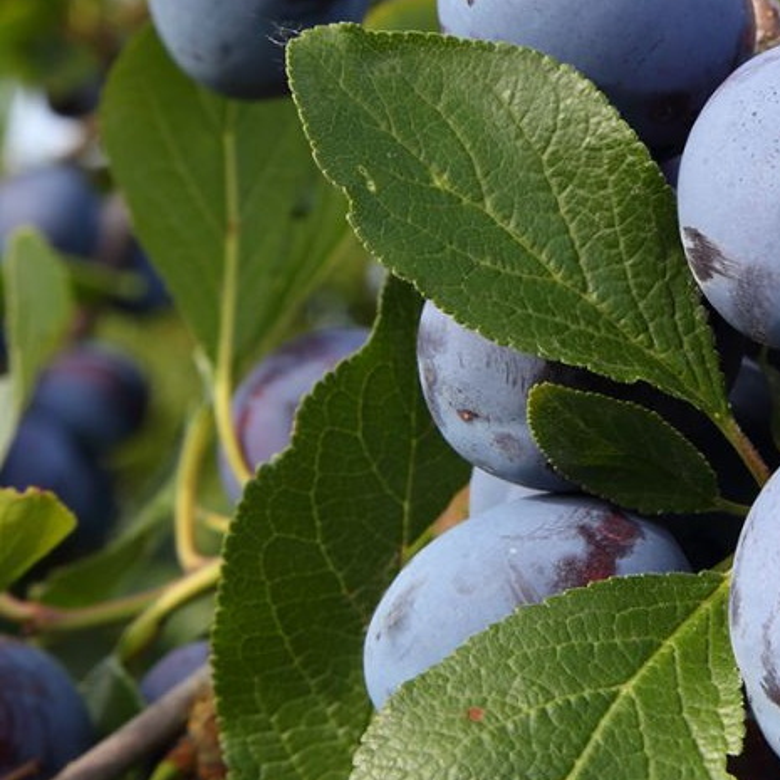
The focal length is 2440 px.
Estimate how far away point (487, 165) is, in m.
0.26
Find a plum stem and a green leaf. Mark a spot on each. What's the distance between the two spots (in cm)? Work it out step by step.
Plum stem: pixel (190, 488), depth ≈ 37.1 cm
Green leaf: pixel (510, 200), depth ≈ 25.9 cm
Difference across the image ≈ 7.0 cm
Depth difference = 37.1 − 25.9 = 11.2 cm
Distance = √(difference across the image² + depth difference²) = √(7.0² + 11.2²) = 13.2 cm
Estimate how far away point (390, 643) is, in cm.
25.9
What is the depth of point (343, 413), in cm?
28.2
